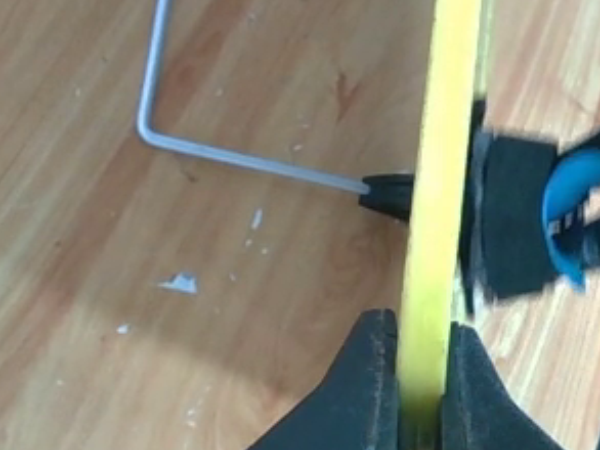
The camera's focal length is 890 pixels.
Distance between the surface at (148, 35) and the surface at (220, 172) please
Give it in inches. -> Just about 2.4 in.
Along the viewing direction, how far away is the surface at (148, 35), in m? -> Around 0.359 m.
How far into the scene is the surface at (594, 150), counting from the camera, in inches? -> It's 7.7 in away.
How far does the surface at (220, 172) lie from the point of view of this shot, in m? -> The depth is 0.361 m.
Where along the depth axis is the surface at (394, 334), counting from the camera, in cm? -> About 13.2 cm.
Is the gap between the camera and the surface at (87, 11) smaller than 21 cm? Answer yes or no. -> no
